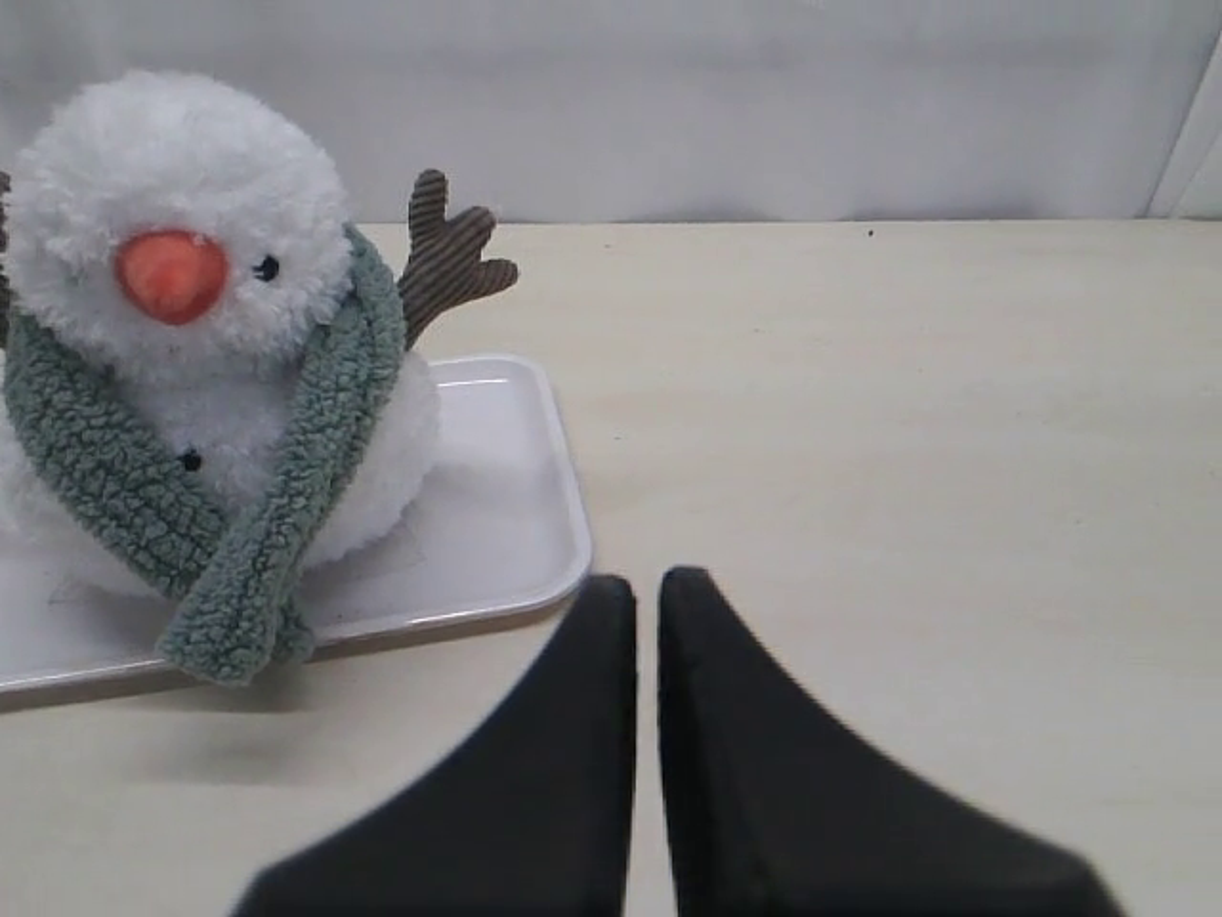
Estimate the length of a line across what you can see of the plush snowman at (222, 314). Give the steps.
Real span ≈ 17.5 cm
Endpoints: (99, 587), (304, 133)
Apparent span = √((304 − 99)² + (587 − 133)²) = 498 px
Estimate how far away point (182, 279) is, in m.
0.279
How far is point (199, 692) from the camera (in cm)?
34.6
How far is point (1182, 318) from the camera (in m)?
0.573
